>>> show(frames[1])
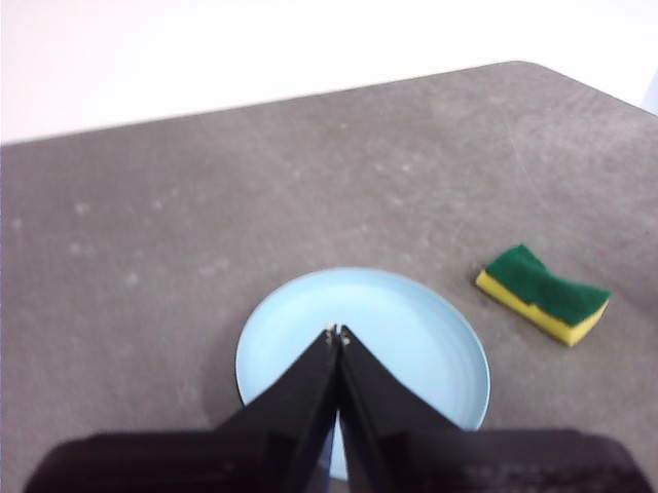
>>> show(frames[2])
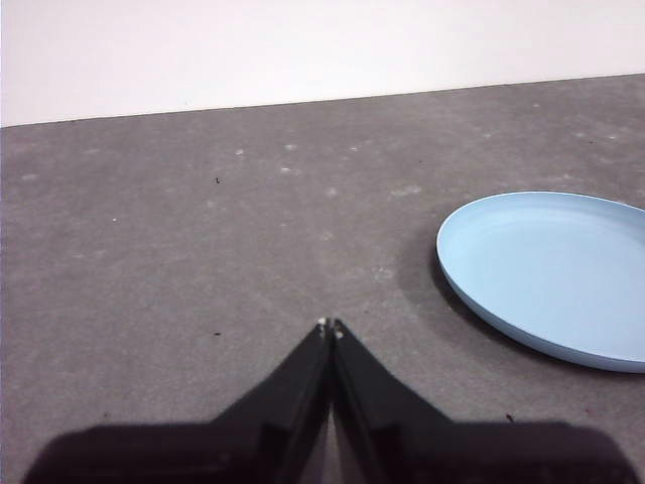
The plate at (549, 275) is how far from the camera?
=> 34.3 centimetres
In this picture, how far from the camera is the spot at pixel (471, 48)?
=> 78.6 centimetres
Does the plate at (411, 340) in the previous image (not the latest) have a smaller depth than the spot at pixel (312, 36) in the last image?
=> Yes
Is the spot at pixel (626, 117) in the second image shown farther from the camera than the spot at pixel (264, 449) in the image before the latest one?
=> Yes
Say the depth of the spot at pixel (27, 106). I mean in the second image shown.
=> 68.1 centimetres
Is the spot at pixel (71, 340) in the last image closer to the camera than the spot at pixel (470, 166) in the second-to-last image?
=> Yes
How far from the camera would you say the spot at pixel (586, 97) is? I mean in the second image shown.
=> 75.0 centimetres
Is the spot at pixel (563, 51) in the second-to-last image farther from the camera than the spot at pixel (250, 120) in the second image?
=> Yes
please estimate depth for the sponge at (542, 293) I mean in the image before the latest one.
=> 43.7 centimetres
